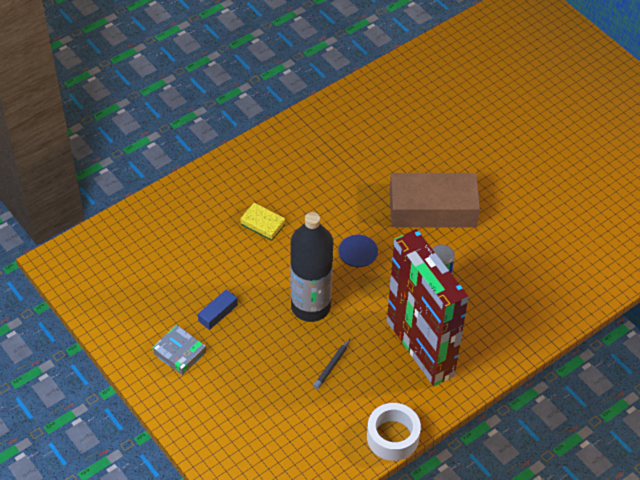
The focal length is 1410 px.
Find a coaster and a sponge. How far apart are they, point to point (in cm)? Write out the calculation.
Coaster: pixel (358, 251), depth ≈ 316.6 cm
Sponge: pixel (262, 221), depth ≈ 318.6 cm
Offset in the image plane ≈ 22.6 cm
Depth offset = 318.6 − 316.6 = 2.0 cm
Total distance = √(offset in the image plane² + depth offset²) = √(22.6² + 2.0²) = 22.7 cm
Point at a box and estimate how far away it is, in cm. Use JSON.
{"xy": [426, 307], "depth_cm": 281.6}
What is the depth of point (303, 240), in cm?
285.8
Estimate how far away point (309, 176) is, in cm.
330.0
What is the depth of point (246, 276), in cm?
312.6
